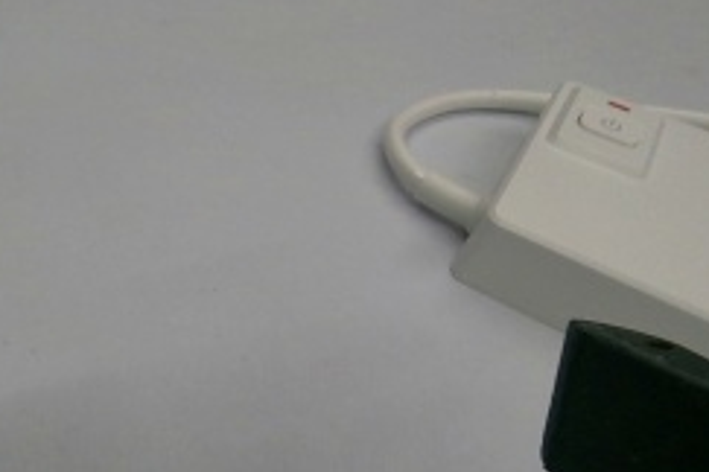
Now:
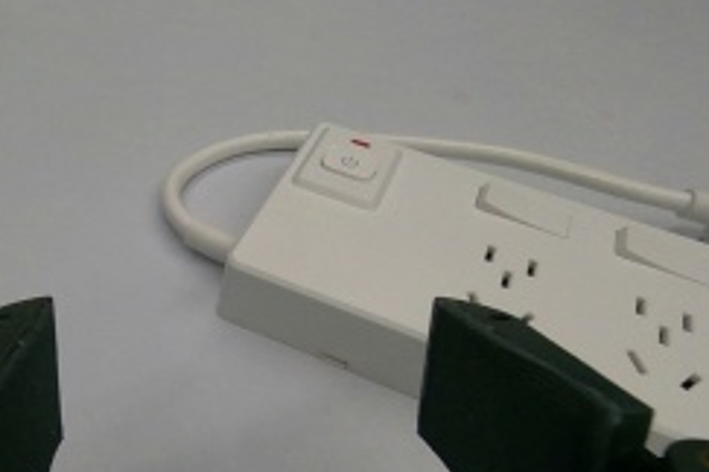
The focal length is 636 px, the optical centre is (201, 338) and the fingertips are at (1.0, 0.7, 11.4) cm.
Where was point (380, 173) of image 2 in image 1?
[646, 140]
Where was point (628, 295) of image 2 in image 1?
out of view
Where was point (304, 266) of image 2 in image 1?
[575, 231]
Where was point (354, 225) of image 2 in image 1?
[624, 193]
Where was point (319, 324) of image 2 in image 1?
[583, 296]
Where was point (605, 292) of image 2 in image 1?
out of view
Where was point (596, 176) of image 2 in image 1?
out of view
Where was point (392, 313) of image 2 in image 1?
[680, 291]
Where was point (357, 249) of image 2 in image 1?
[630, 218]
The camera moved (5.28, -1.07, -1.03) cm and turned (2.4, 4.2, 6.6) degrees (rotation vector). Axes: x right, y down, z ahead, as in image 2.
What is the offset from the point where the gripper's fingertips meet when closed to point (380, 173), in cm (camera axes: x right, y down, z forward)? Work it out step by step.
In image 1: (646, 140)
Lens distortion: small
With the camera's turn undone = (646, 140) rotated by (-2.4, -4.2, -6.6) degrees = (552, 133)
Disparity in x = 552 − 380 = 172 px
Pixels from centre = 552 − 201 = 351 px
Depth = (focal length × move right − pixels from centre × move ahead) ÷ disparity = (636 × 5.28 − 351 × (-1.03)) ÷ 172 = (3358.08 − (-361.53)) ÷ 172 = 3719.61 ÷ 172 = 21.6 cm
Right of the camera = (x − centre x) × depth ÷ focal length = (380 − 201) × 21.6 ÷ 636 = 6.1 cm
Down from the camera = (y − centre y) × depth ÷ focal length = (173 − 338) × 21.6 ÷ 636 = -5.6 cm
Offset = (right, down, depth) − fingertips = (6.1, -5.6, 21.6) − (1.0, 0.7, 11.4) = (5.1, -6.3, 10.2) cm
Between the fingers? no
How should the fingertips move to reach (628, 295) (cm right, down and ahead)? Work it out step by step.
In image 1: out of view, so can't triangulate
Depth by eye ≈ 18.5 cm
Right of the camera ≈ 12.6 cm
Down from the camera ≈ -1.3 cm
Offset = (right, down, depth) − fingertips = (12.6, -1.3, 18.5) − (1.0, 0.7, 11.4) = (11.6, -2.0, 7.1) cm
Between the fingers? no
